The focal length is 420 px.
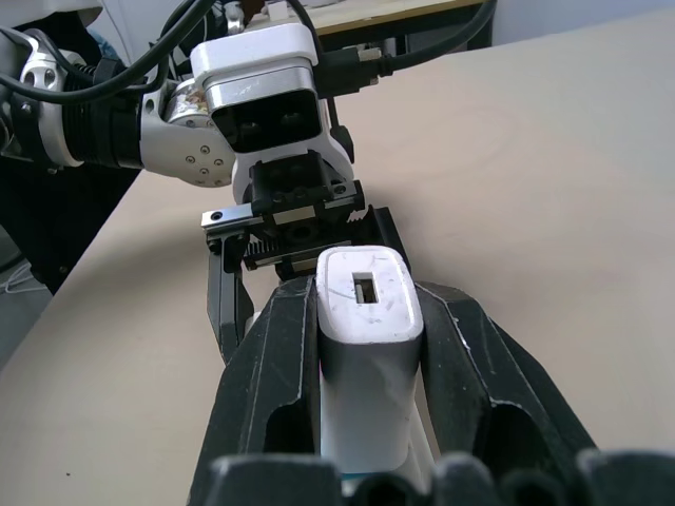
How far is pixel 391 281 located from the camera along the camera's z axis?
94 mm

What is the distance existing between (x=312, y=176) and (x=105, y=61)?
161 millimetres

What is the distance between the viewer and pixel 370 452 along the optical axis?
0.10 metres

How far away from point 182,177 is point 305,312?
23.0 centimetres

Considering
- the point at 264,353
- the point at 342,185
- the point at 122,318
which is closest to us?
the point at 264,353

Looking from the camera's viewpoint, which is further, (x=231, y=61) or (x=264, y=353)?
(x=231, y=61)

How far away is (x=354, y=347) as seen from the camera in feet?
0.27

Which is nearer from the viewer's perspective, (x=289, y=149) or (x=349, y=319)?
(x=349, y=319)

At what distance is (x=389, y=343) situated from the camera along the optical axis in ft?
0.26

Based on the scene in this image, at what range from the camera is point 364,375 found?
0.281ft

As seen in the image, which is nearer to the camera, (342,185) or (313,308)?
(313,308)

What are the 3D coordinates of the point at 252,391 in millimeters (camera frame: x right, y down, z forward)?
(-12, 20, 61)

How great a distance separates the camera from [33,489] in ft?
0.55

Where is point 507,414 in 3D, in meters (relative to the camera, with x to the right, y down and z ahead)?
(0.026, 0.024, 0.061)

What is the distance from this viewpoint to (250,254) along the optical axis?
19.3 centimetres

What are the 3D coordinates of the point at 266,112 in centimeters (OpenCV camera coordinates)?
(-2.4, -5.1, 15.2)

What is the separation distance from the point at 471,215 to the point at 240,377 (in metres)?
0.24

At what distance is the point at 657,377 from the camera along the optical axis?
0.16 meters

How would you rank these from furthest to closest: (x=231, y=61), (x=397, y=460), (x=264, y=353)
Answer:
1. (x=231, y=61)
2. (x=397, y=460)
3. (x=264, y=353)

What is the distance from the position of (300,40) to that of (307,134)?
0.04 metres

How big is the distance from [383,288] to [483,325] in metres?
0.03

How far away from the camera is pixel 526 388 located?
0.06 m
